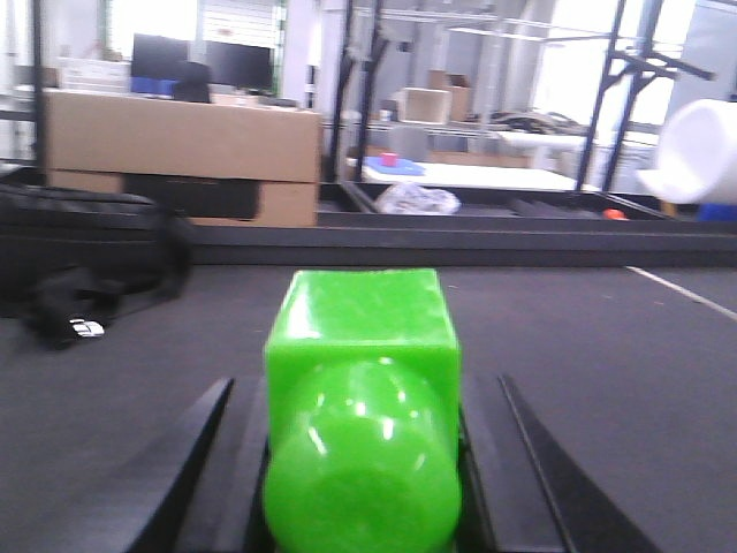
sensor-to-green block at (363, 392) distance: 9 cm
point (598, 245) depth (from camera): 120 cm
the green block at (363, 392) ↔ point (557, 195) distance: 222 cm
point (339, 256) camera depth: 107 cm
point (192, 300) vs point (498, 366) nearer: point (498, 366)
more remote of point (584, 500) and point (674, 376): point (674, 376)
camera depth of point (557, 195): 216 cm
